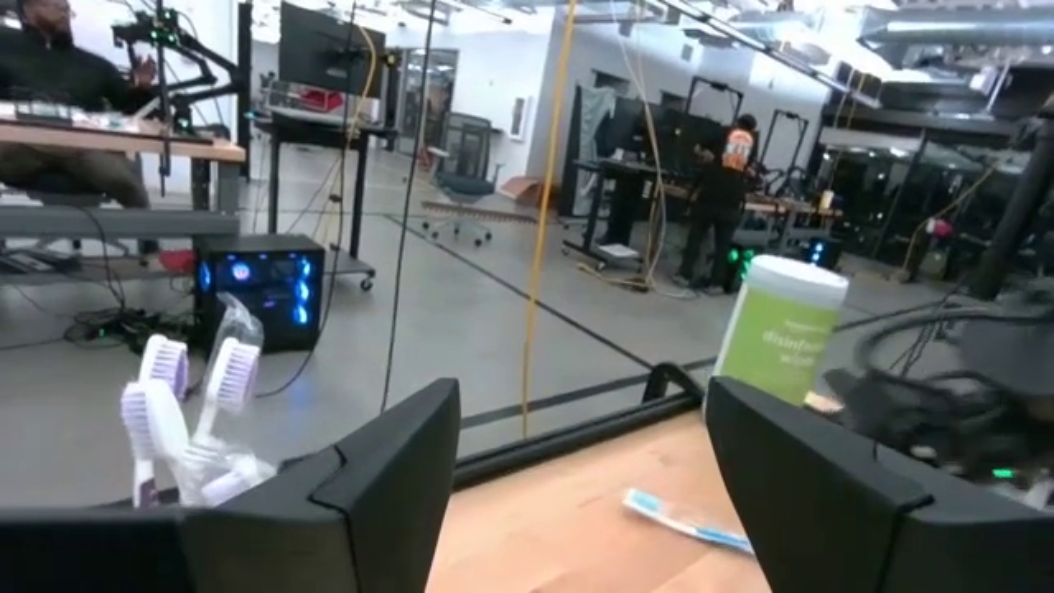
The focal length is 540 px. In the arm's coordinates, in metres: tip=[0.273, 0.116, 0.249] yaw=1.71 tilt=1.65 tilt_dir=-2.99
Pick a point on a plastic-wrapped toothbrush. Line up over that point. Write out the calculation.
Plastic-wrapped toothbrush: pixel (649, 504)
Where the gripper would land: below the image
Error right in the image ≈ 0.153 m
Error up in the image ≈ 0.324 m
Image right, in the arm's axes = (cos(yaw), sin(yaw)) = (cos(1.71), sin(1.71)) = (-0.139, 0.990)
Image up, in the arm's axes = (-sin(yaw), cos(yaw)) = (-0.990, -0.139)
Move = error right × image right + error up × image up = 0.153 × (-0.139, 0.990) + 0.324 × (-0.990, -0.139) = (-0.342, 0.106) m
New position = tip + move = (0.273, 0.116) + (-0.342, 0.106) = (-0.069, 0.222) m
Distance to move = √((-0.342)² + 0.106²) = 0.358 m
Lined up before moving (within 0.02 m)? 0.358 ≥ 0.02, so no
